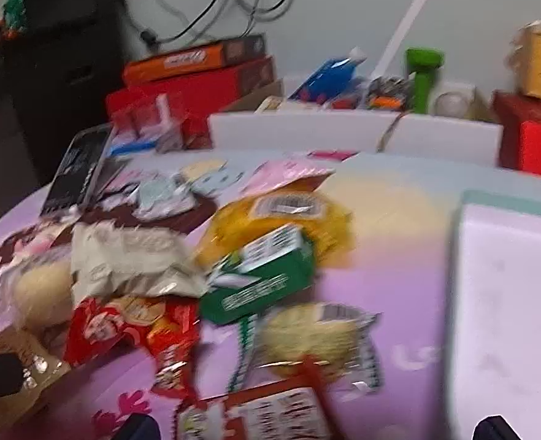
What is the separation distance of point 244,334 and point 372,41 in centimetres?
69.0

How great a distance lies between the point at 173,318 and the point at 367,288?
12.3 centimetres

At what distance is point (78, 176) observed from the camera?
451 millimetres

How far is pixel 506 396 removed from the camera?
145mm

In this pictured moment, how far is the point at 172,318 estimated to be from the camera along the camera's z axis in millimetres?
217

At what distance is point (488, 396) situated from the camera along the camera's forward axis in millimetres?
149

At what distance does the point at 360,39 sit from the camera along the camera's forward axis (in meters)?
0.70

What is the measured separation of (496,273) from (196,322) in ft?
0.67

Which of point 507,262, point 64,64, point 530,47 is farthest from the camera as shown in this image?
point 64,64

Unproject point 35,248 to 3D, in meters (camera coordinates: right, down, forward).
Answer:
(-0.256, 0.016, 0.355)

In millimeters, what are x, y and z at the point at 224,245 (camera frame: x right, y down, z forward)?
(-32, 17, 262)

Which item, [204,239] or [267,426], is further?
[204,239]

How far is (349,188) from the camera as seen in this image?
0.36 meters

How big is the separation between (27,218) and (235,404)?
0.44 m

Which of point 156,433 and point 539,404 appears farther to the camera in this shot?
point 539,404

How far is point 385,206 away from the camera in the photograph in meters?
0.33

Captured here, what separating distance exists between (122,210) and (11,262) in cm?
14.1

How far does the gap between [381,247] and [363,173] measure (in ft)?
0.45

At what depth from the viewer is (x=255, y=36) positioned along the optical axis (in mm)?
737

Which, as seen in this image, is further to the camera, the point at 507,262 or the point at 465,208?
the point at 465,208

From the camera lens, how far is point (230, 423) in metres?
0.14

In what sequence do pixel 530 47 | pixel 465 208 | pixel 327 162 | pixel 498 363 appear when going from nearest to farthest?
pixel 498 363, pixel 465 208, pixel 327 162, pixel 530 47

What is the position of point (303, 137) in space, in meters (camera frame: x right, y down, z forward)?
(0.042, -0.115, 0.510)
